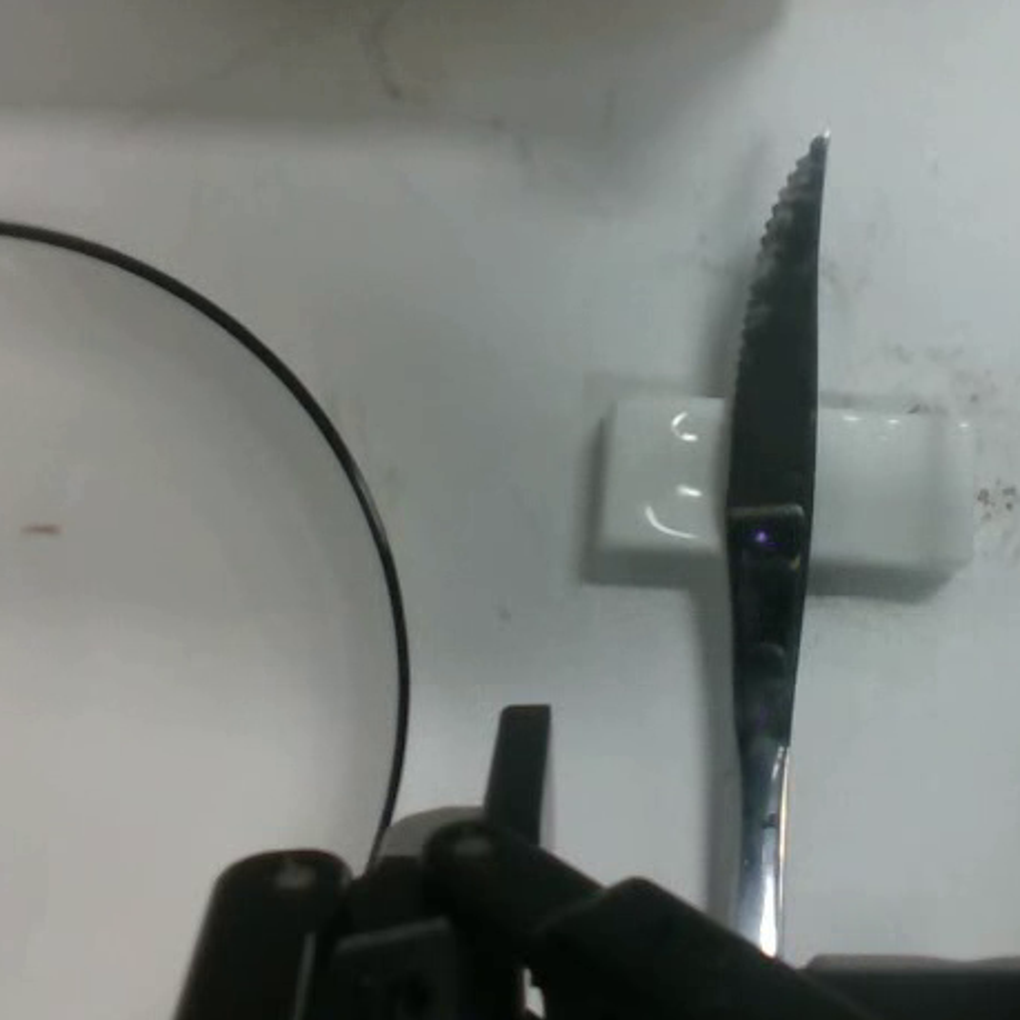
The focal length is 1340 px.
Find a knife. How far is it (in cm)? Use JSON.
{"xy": [774, 401], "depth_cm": 24.7}
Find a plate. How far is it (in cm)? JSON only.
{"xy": [152, 641], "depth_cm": 26.0}
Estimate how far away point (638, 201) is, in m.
0.28
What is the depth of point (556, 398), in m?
0.27
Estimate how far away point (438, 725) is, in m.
0.26
